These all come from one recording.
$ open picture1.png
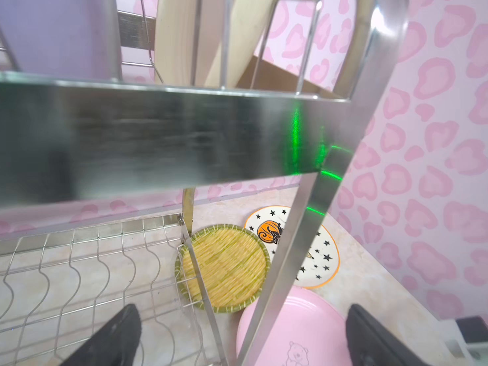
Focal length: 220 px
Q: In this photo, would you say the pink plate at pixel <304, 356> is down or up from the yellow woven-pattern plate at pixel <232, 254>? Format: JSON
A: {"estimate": "down"}
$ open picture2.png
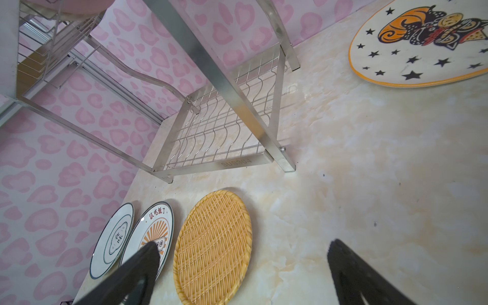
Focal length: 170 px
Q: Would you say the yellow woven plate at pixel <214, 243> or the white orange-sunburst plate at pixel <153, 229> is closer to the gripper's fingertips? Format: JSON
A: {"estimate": "yellow woven plate"}
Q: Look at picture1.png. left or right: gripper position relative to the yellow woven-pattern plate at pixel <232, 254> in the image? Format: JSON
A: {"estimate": "right"}
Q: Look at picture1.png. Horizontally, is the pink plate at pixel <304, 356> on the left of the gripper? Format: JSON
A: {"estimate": false}
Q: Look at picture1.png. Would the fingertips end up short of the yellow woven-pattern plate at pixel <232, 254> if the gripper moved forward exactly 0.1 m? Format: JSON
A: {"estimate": true}
